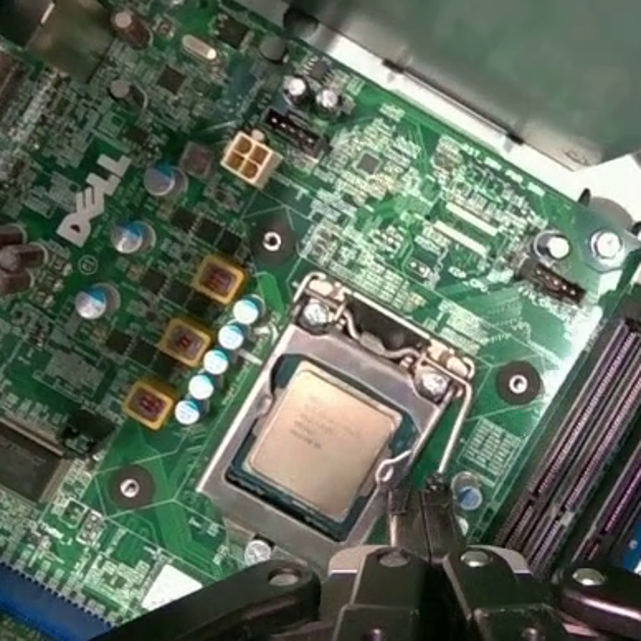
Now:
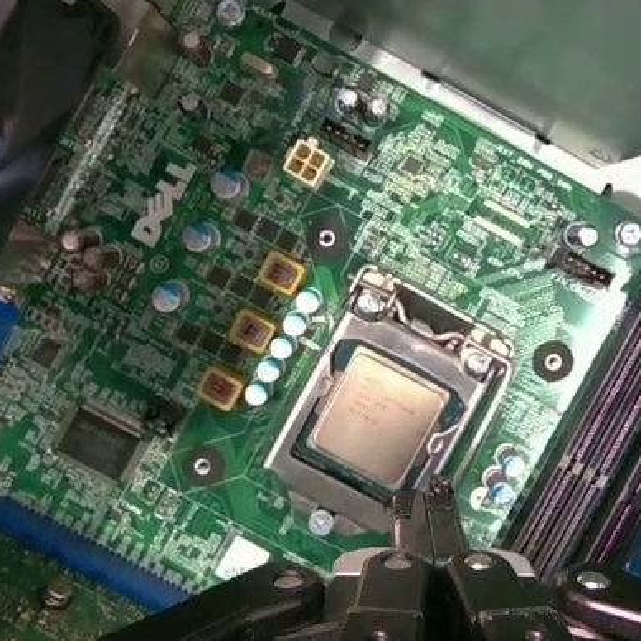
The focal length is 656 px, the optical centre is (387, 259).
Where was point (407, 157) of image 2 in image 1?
[362, 155]
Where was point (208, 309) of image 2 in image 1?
[140, 316]
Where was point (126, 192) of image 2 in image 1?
[53, 186]
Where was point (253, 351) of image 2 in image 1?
[186, 364]
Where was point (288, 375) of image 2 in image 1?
[226, 391]
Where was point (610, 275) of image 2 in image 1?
[582, 290]
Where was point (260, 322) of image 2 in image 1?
[193, 333]
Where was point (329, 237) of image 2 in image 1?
[274, 240]
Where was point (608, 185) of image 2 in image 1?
[586, 191]
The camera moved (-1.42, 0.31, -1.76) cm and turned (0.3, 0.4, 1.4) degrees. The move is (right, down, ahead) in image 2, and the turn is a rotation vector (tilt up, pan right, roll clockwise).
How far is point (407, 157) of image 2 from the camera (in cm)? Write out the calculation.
Match in image 1: (362, 155)
Lens distortion: small
Without the rotation = (362, 155) rotated by (-0.3, -0.4, -1.4) degrees = (355, 159)
Parallax in x = 355 − 407 = -52 px
Pixels from centre = 355 − 387 = -32 px
Depth = (focal length × move right − pixels from centre × move ahead) ÷ parallax = (656 × (-1.42) − (-32) × (-1.76)) ÷ (-52) = (-931.52 − 56.32) ÷ (-52) = -987.84 ÷ (-52) = 19.0 cm
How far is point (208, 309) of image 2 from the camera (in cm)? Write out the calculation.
Match in image 1: (140, 316)
Lens distortion: small
Without the rotation = (140, 316) rotated by (-0.3, -0.4, -1.4) degrees = (136, 326)
Parallax in x = 136 − 208 = -72 px
Pixels from centre = 136 − 387 = -251 px
Depth = (focal length × move right − pixels from centre × move ahead) ÷ parallax = (656 × (-1.42) − (-251) × (-1.76)) ÷ (-72) = (-931.52 − 441.76) ÷ (-72) = -1373.28 ÷ (-72) = 19.1 cm
